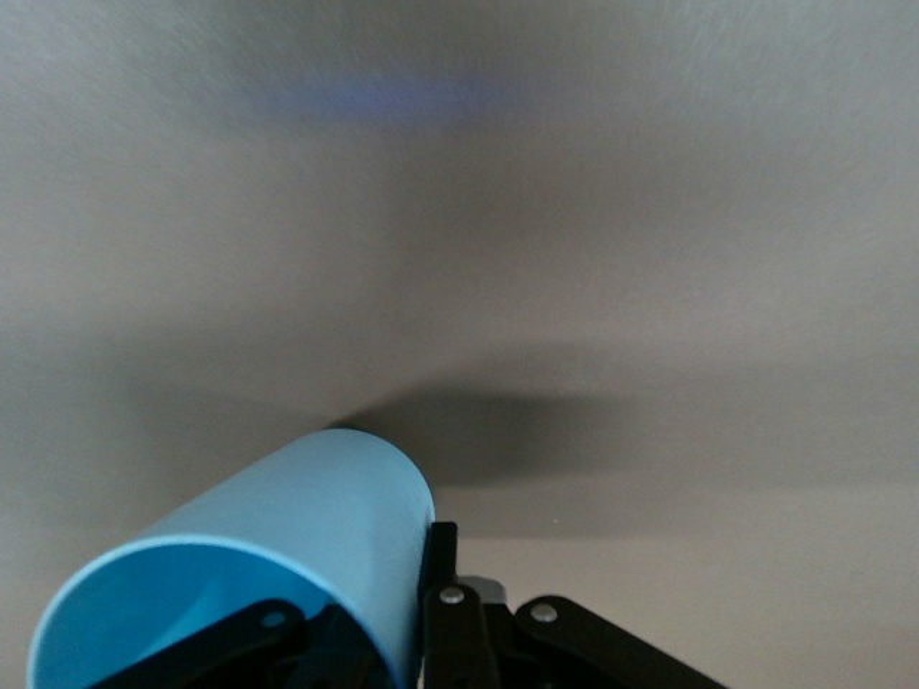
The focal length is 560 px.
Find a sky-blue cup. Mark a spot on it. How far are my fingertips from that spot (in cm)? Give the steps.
Where the fingertips would meet: at (426, 549), depth ≈ 16.4 cm
Sky-blue cup: at (323, 523), depth ≈ 11.8 cm
Ahead = object depth − fingertip depth = 11.8 − 16.4 = -4.6 cm
Right of the fingertips ≈ -1.9 cm
Down from the fingertips ≈ -2.2 cm
Straight-line distance = √(ahead² + right² + down²) = √((-4.6)² + (-1.9)² + (-2.2)²) = 5.4 cm
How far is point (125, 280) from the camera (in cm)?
16.0
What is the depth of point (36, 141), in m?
0.141
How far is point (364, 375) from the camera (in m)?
0.168
